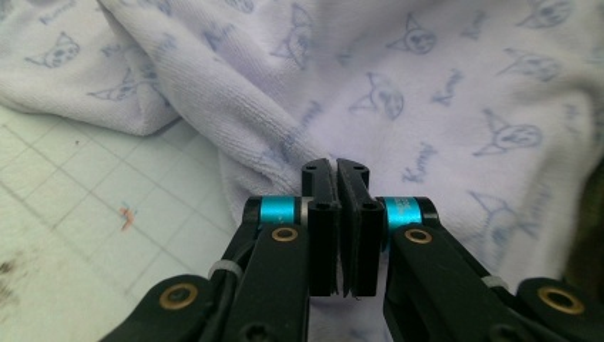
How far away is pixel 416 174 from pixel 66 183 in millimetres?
156

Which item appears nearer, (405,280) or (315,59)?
(405,280)

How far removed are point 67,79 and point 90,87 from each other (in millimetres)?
17

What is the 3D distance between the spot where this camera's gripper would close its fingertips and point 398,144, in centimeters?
3.9

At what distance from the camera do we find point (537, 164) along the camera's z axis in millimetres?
113

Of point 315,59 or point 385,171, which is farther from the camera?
point 315,59

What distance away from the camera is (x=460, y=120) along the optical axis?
137mm

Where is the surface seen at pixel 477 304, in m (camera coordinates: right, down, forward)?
(0.030, 0.023, 0.052)

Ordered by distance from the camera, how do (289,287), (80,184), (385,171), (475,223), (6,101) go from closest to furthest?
1. (289,287)
2. (475,223)
3. (385,171)
4. (80,184)
5. (6,101)

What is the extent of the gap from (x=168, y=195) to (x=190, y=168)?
0.61 inches

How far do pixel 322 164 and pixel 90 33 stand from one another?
18.5 centimetres

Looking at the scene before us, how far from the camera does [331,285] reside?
0.08 meters

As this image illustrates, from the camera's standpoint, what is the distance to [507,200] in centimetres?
10.4

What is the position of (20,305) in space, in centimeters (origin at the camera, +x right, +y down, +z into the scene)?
(-10.8, 5.2, 11.9)

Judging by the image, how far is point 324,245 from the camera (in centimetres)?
8.1

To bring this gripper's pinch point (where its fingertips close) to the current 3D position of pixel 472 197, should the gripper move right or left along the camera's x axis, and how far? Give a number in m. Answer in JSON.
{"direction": "right", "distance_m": 0.049}

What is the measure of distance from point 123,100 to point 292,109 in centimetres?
9.6

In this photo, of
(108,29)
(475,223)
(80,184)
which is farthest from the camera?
(108,29)

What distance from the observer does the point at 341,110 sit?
14.0cm

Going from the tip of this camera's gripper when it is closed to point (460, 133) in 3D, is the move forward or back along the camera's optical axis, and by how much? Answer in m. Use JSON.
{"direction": "forward", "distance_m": 0.019}

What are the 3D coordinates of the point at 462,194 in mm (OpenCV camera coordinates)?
(56, 8, 107)

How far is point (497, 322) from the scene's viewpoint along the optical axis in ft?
0.16

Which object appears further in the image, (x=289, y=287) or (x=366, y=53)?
(x=366, y=53)

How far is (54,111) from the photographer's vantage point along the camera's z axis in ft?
0.53

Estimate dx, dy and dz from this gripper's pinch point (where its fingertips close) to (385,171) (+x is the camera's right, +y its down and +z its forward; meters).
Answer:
(0.023, -0.007, 0.007)

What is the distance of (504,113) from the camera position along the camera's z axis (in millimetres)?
134

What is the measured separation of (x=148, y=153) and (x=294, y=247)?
0.11 metres
